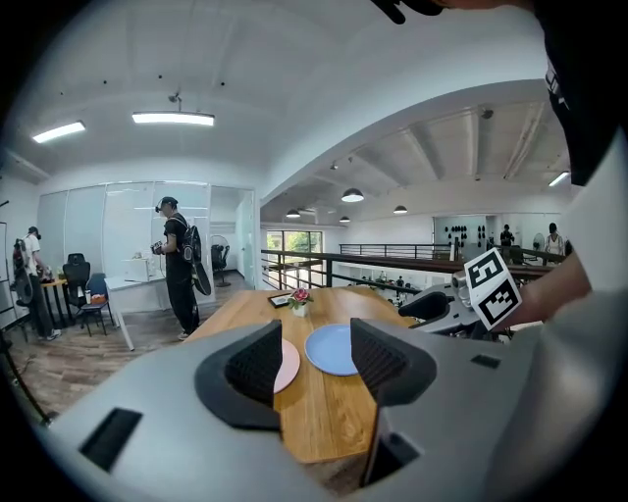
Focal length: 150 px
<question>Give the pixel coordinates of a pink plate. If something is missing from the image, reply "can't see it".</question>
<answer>column 287, row 367</answer>
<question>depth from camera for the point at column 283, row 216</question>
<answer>569 centimetres</answer>
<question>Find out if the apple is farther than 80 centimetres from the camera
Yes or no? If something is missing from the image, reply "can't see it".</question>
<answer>can't see it</answer>
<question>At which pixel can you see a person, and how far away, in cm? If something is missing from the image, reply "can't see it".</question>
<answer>column 181, row 262, 131 centimetres</answer>
